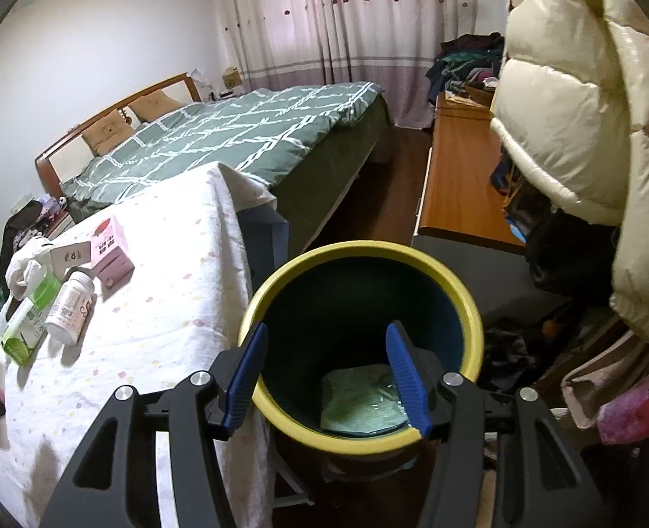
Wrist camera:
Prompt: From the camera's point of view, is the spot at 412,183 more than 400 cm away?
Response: no

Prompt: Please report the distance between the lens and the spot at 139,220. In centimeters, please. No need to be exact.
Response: around 34 cm

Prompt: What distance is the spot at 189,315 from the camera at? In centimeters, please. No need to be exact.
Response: around 21 cm

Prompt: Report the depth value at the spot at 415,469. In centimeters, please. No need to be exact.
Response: around 60 cm

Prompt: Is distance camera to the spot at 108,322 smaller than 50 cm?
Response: yes

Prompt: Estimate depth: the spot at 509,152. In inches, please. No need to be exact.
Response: around 10 in

